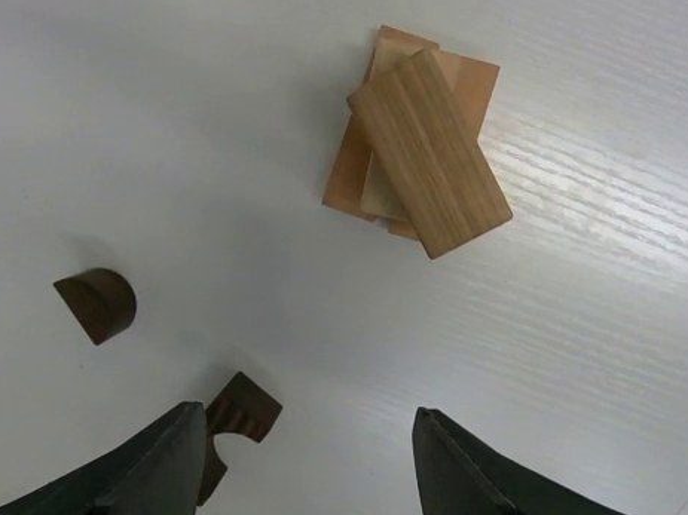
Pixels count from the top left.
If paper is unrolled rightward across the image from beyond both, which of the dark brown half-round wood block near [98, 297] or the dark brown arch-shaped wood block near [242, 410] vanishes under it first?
the dark brown half-round wood block
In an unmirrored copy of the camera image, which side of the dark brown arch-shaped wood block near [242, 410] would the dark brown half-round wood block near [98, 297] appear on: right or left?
left
